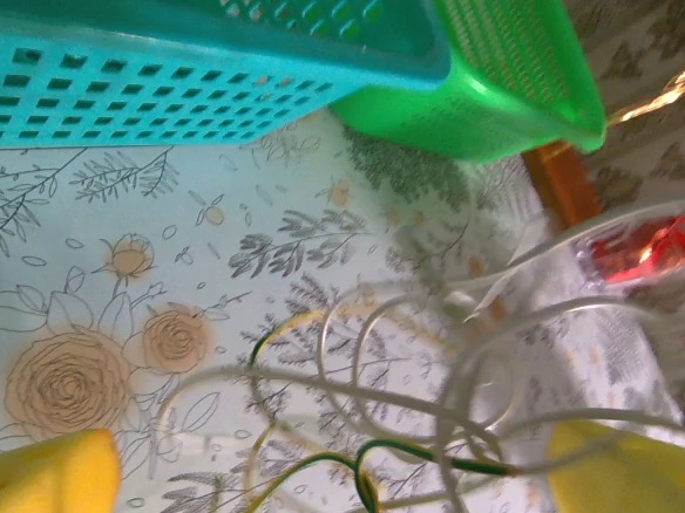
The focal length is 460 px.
Q1. Please find the distance between the green plastic basket at <489, 104> and the gripper's fingertips. In metres, please. Round it. Tell me briefly.
A1. Roughly 0.22m.

Q2. From the end effector's own viewpoint, up or down to point at the teal basket at <43, 73>? Tell me briefly.
A2. Up in the wrist-cam view.

Q3. Please report the distance between the lens and the teal basket at <43, 73>. In metres, please. Round it. Tell me briefly.
A3. Somewhere near 0.12m.

